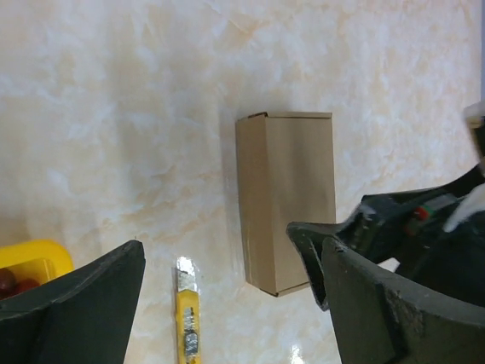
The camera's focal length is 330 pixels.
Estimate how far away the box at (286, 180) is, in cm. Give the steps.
Real size ≈ 18.0 cm
Edges: (283, 112), (292, 291)
Size in pixels = √((292 - 283)² + (291 - 112)²) = 179 px
Depth = focal length × real size / size in pixels = 330 × 18.0 / 179 = 33.2 cm
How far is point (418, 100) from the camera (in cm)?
52.7
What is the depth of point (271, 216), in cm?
32.3
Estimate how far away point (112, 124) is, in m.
0.294
